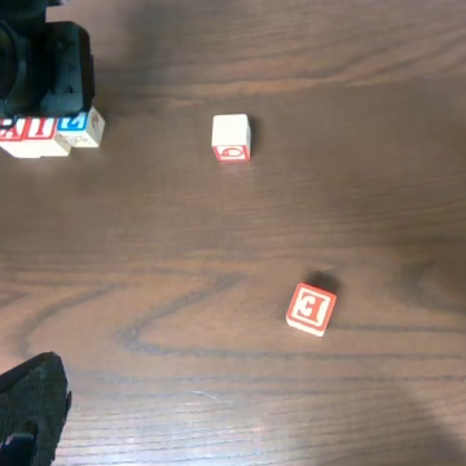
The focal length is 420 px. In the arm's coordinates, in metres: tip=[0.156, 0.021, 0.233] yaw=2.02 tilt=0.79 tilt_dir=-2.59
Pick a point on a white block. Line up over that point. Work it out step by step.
White block: pixel (82, 127)
Spot straight below the gripper: (300, 388)
Error right in the picture ~ -0.192 m
Error up in the picture ~ 0.222 m
Picture right, in the arm's axes = (cos(yaw), sin(yaw)) = (cos(2.02), sin(2.02)) = (-0.434, 0.901)
Picture up, in the arm's axes = (-sin(yaw), cos(yaw)) = (-0.901, -0.434)
Move = error right * picture right + error up * picture up = -0.192 * (-0.434, 0.901) + 0.222 * (-0.901, -0.434) = (-0.117, -0.269) m
Target = tip + move = (0.156, 0.021) + (-0.117, -0.269) = (0.039, -0.248) m
Length of the move = sqrt((-0.117)**2 + (-0.269)**2) = 0.293 m
Lined up already (within 0.02 m)? 0.293 >= 0.02, so no
